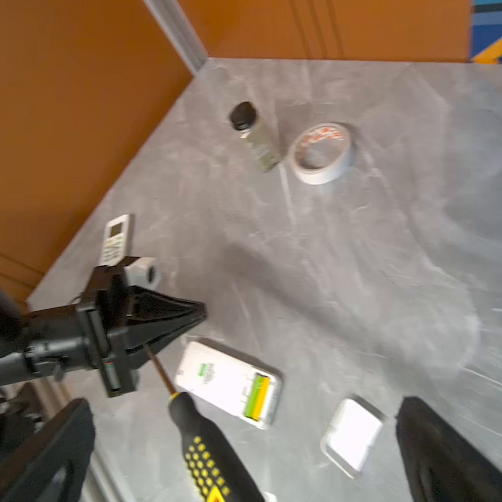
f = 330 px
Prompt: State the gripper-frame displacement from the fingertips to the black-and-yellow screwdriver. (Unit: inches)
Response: Getting the fingertips onto the black-and-yellow screwdriver requires moving 0.5 in left, 4.4 in down and 2.0 in forward.

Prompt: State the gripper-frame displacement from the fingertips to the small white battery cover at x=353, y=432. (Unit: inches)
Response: Getting the fingertips onto the small white battery cover requires moving 4.4 in right, 9.0 in down and 5.6 in forward.

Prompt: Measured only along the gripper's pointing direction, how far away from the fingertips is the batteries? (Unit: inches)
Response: The batteries lie ahead of the gripper tips, along the gripper axis, by 7.5 in.

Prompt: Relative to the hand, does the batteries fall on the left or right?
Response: In this image, the batteries sit on the gripper's right.

